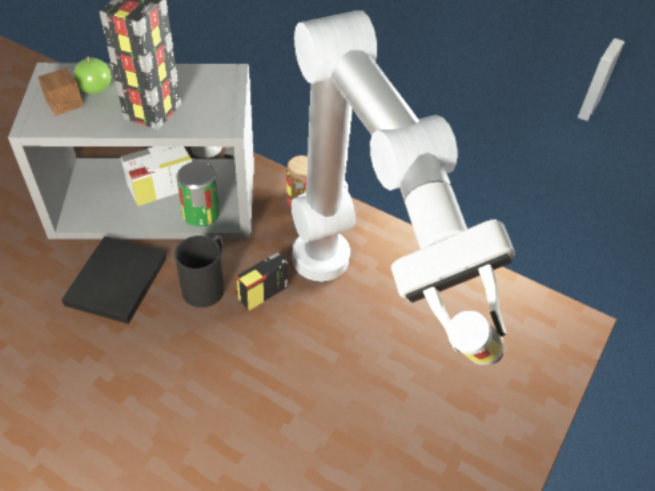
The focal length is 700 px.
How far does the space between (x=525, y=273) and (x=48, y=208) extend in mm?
1734

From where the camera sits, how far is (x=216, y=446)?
108.5 cm

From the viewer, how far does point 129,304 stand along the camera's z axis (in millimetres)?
1230

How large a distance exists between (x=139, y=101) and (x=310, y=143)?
0.300m

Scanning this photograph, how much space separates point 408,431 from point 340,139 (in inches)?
18.68

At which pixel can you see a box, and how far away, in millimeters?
(153, 172), 1350 millimeters

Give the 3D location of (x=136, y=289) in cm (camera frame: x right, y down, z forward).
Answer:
(-34.4, 7.9, 125.2)

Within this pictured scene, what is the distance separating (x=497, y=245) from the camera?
2.742ft

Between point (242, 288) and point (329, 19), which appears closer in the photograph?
point (329, 19)

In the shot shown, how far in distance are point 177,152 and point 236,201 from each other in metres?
0.151

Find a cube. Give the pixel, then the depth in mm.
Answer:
(60, 91), 1173 mm

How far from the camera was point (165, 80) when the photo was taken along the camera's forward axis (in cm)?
115.7

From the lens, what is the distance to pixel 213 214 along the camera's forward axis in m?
1.352

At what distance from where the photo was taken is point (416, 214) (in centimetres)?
89.5

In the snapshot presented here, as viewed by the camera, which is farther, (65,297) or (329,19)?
(65,297)

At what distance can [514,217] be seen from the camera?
8.841 feet

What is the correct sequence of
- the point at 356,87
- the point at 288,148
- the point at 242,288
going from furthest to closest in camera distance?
the point at 288,148 > the point at 242,288 > the point at 356,87

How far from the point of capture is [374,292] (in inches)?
51.11

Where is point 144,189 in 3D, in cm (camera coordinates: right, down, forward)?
(-35.9, -11.0, 136.9)

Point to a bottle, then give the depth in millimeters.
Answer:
(475,338), 776 millimeters
